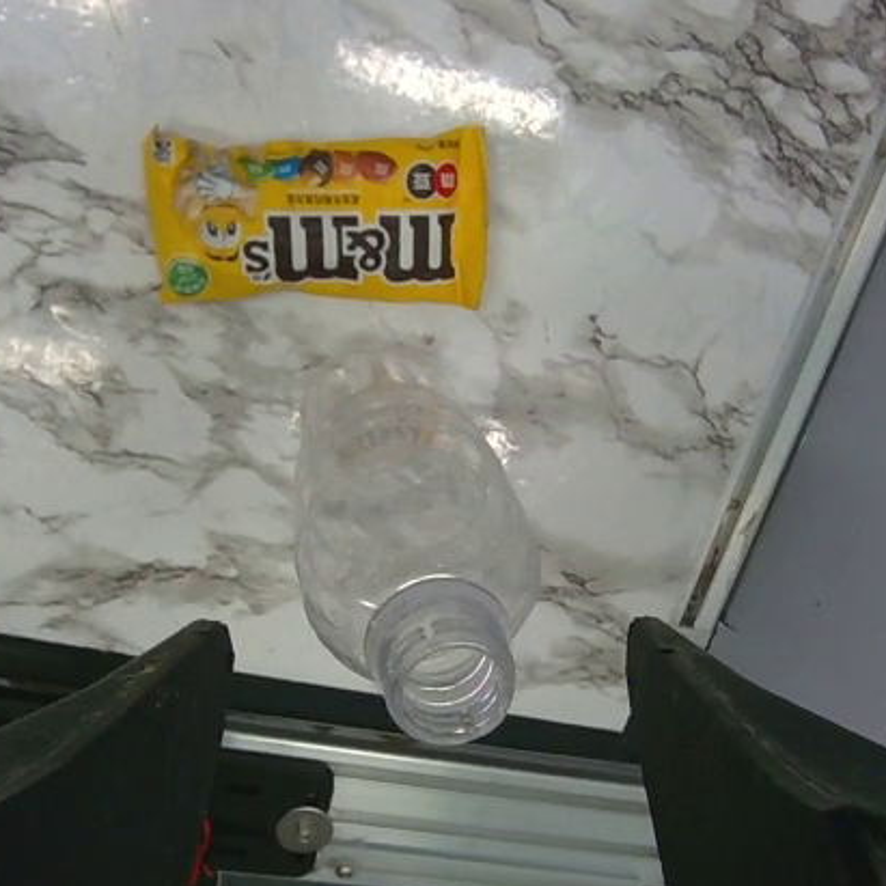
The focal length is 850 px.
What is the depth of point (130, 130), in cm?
30.5
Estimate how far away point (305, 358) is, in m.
0.347
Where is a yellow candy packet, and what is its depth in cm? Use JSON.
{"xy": [380, 220], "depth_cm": 31.1}
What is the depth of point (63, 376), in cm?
33.6
